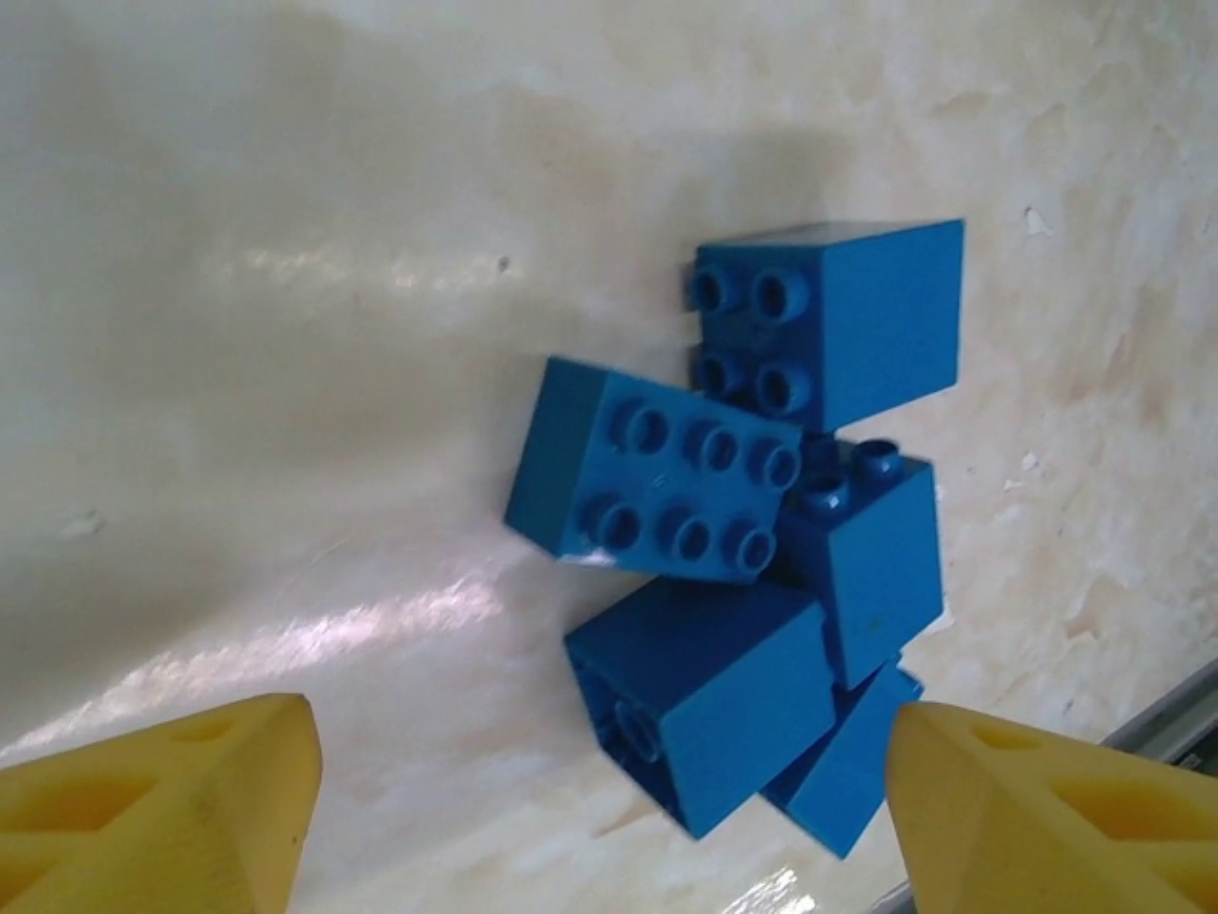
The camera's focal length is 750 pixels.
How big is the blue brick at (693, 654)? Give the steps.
True size ≈ 4.3 cm
Endpoints: (640, 589), (783, 765)
Size in the image = √((783 − 640)² + (765 − 589)²) = 227 px
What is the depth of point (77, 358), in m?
0.094
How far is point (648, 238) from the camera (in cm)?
13.7
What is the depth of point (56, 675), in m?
0.101
